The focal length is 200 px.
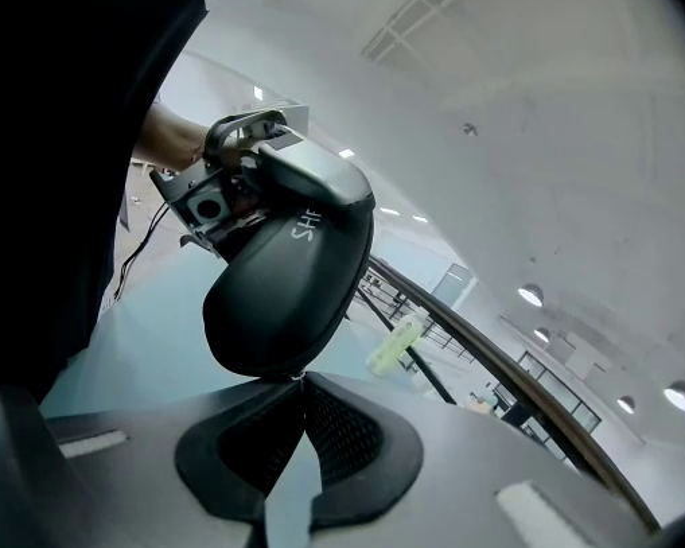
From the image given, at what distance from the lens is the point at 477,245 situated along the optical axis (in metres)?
4.114

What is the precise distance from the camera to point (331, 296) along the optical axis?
0.099 m

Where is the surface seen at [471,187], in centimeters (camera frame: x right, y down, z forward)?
(230.3, -146.8, 319.4)

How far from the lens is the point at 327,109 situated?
247.3cm

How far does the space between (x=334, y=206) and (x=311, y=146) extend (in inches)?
1.95

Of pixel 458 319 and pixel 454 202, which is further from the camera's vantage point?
pixel 454 202

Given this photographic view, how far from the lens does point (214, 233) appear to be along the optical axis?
0.147 m

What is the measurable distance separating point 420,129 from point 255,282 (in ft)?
11.742

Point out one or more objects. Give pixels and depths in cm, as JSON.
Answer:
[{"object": "case", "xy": [281, 272], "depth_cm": 9.1}]

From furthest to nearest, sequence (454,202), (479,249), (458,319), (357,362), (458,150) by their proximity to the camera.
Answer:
(479,249)
(454,202)
(458,150)
(458,319)
(357,362)

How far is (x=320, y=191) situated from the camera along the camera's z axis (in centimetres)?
9.9

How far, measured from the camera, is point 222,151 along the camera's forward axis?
0.120m

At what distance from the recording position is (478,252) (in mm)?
4240

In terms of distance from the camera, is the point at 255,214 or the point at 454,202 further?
the point at 454,202

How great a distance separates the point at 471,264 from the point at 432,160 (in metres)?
2.751

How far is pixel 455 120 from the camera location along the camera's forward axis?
7.948 feet

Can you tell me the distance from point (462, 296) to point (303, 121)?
627.7cm

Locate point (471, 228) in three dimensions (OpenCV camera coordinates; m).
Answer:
(2.625, -0.894, 3.812)
